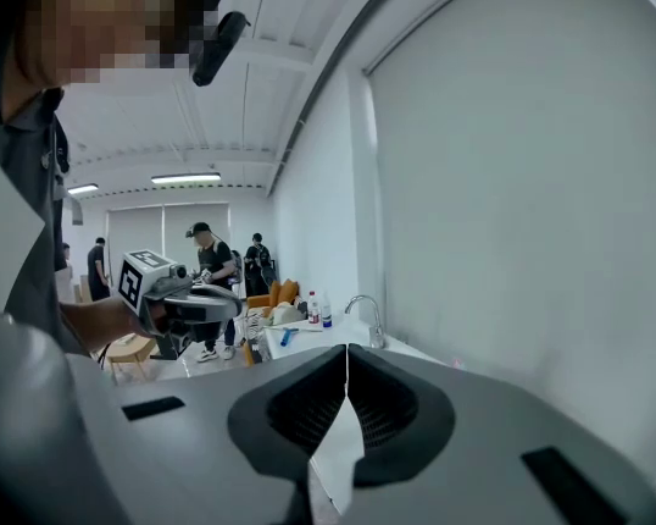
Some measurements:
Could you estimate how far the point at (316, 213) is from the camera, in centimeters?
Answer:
159.2 cm from the camera.
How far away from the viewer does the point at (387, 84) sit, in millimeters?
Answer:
Approximately 849 mm.
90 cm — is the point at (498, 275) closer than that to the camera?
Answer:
Yep.
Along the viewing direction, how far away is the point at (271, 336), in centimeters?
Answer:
Roughly 97.5 cm from the viewpoint.
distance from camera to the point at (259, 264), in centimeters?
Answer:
That's 347.9 cm.
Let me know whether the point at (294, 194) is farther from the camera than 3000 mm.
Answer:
Nope.
